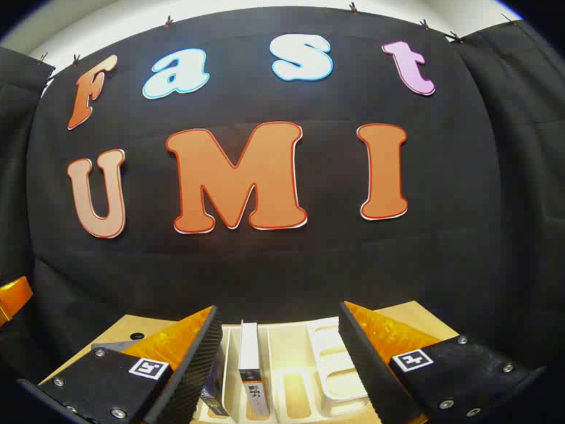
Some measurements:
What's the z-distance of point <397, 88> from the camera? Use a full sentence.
Point <397, 88> appears at a camera distance of 59.2 centimeters.
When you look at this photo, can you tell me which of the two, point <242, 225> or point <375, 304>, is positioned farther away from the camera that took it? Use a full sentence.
Comparing point <375, 304> and point <242, 225>, the more distant object is point <375, 304>.
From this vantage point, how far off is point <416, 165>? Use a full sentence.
Point <416, 165> is at a depth of 60.4 centimeters.
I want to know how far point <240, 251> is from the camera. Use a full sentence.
Looking through the camera, point <240, 251> is about 60.9 centimeters away.
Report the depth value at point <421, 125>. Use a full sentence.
The estimated depth of point <421, 125> from the camera is 60.5 centimeters.
